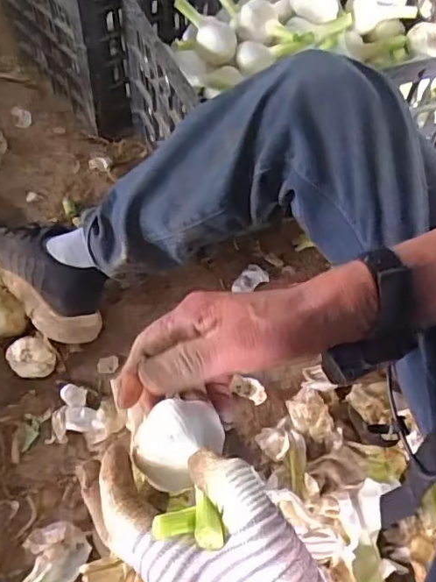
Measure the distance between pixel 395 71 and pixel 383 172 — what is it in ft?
0.862

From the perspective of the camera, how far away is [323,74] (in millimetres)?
509

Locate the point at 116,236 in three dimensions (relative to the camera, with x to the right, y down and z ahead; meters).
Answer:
(-0.125, -0.067, 0.651)

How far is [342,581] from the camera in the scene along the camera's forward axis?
22.38 inches

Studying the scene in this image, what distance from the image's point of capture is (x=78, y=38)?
30.54 inches

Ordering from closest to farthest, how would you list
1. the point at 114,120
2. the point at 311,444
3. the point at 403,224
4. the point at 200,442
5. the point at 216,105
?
the point at 200,442 < the point at 403,224 < the point at 216,105 < the point at 311,444 < the point at 114,120

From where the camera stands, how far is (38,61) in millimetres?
964

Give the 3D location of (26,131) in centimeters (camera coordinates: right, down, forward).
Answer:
(-34.1, -28.3, 93.9)

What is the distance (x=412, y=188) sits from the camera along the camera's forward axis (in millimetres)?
478

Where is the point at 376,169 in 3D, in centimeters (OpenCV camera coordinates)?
(14.4, -11.1, 48.9)

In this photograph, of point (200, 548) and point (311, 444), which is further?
point (311, 444)

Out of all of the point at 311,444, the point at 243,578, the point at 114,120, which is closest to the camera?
the point at 243,578

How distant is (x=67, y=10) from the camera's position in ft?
2.459

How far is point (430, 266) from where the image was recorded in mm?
355

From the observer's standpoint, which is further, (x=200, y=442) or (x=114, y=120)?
(x=114, y=120)

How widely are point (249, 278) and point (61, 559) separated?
431 mm

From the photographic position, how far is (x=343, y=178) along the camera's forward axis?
0.497 meters

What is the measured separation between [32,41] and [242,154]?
0.620 m

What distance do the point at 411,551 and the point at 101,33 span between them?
0.784 m

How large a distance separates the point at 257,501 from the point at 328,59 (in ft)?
1.375

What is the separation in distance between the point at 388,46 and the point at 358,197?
17.24 inches

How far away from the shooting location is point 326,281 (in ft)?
1.197
